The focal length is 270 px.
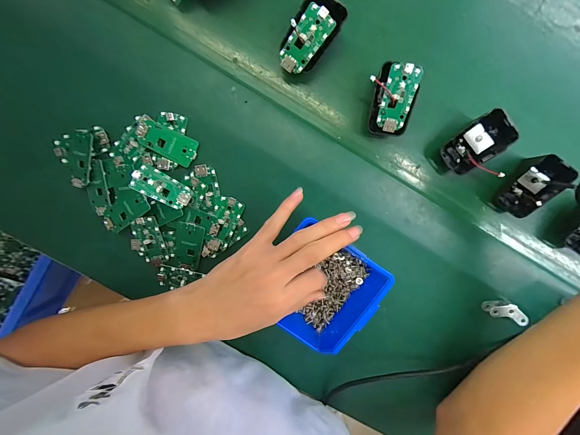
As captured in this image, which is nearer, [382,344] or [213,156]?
[213,156]

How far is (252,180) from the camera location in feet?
1.016

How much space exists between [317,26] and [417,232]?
251 mm

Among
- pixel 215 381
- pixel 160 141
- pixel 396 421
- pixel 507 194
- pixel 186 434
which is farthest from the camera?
pixel 396 421

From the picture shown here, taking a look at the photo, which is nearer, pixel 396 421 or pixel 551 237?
pixel 551 237

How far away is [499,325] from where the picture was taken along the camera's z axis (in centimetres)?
33.3

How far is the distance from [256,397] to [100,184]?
0.283m

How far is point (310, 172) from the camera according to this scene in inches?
12.09

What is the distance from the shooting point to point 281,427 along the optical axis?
0.763 ft

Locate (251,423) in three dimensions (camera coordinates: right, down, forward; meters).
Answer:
(-0.031, 0.166, 0.215)

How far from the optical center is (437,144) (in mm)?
318

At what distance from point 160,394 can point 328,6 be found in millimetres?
367

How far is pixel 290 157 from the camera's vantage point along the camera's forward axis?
0.305 metres

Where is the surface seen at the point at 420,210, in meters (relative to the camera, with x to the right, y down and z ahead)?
(0.157, -0.009, 0.320)

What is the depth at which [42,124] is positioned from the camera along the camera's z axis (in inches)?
11.79

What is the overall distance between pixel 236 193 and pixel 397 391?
0.350 m

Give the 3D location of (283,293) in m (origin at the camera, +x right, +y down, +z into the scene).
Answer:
(-0.006, 0.065, 0.229)

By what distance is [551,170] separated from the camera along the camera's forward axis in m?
0.296

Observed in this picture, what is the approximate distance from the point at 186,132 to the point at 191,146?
0.055ft

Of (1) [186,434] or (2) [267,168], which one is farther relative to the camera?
(2) [267,168]

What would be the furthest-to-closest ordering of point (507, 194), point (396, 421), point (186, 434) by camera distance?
point (396, 421) > point (507, 194) > point (186, 434)

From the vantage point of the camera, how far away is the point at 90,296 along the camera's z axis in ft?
2.422

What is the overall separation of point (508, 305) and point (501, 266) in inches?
1.80
